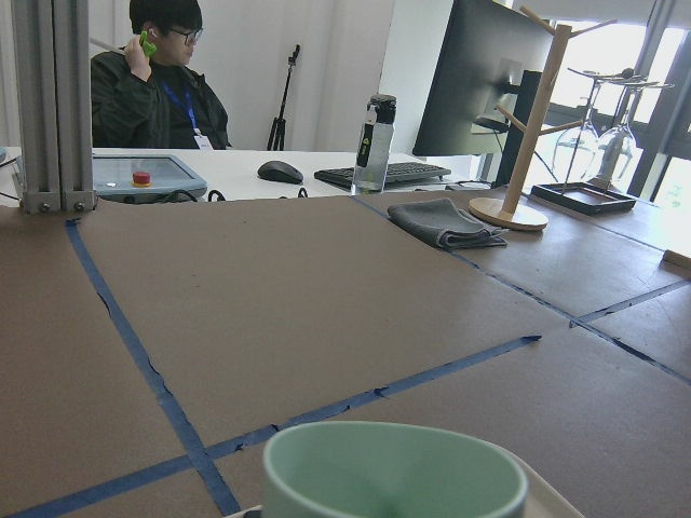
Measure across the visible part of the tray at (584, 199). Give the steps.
Actual size ≈ 17.7 cm
Opposite edges: (539, 184), (624, 210)
Apparent size = √((624 - 539)² + (210 - 184)²) = 89 px
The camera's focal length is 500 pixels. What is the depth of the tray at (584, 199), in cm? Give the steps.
Distance = focal length · actual size / apparent size = 500 · 17.7 / 89 = 99.4 cm
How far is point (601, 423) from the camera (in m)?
0.359
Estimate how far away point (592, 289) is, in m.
0.598
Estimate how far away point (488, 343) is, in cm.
43.6
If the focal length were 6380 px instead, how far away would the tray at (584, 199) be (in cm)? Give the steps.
Distance = focal length · actual size / apparent size = 6380 · 17.7 / 89 = 1268.8 cm
